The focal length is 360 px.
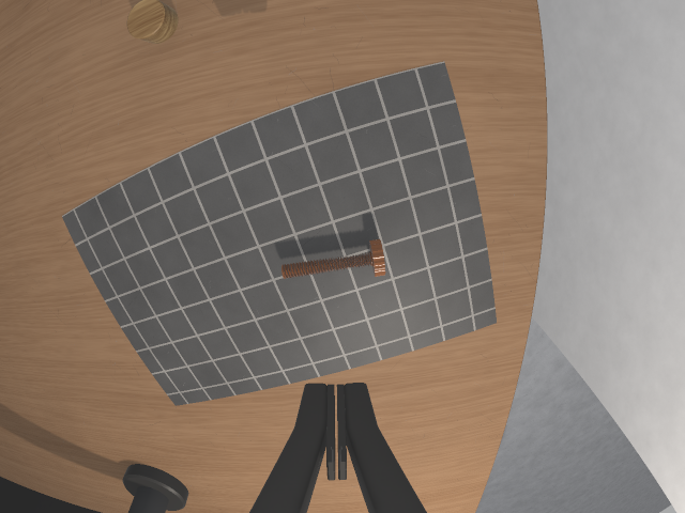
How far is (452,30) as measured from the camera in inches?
7.36

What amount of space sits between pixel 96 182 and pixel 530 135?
31.3cm

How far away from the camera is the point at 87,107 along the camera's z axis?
194 mm

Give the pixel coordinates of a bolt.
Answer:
(334,264)

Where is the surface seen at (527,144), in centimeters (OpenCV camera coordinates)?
(12.8, -7.8, 21.7)

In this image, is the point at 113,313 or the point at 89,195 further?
the point at 113,313

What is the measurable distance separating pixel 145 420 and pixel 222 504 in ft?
0.592

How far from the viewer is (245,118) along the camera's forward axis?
0.206 m

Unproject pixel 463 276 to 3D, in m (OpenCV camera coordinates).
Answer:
(0.090, 0.015, 0.253)

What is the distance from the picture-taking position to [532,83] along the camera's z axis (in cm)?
20.0

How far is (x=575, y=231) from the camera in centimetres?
65.8

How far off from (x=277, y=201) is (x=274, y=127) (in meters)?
0.048

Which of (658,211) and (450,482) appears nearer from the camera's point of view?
(450,482)

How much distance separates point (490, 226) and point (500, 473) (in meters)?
1.682

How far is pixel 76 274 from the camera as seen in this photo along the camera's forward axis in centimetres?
24.3

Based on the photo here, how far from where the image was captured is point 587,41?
47.5 centimetres

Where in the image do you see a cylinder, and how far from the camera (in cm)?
[152,21], 15.8 cm

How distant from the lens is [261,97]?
0.662ft

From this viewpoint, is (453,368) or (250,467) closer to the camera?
(453,368)
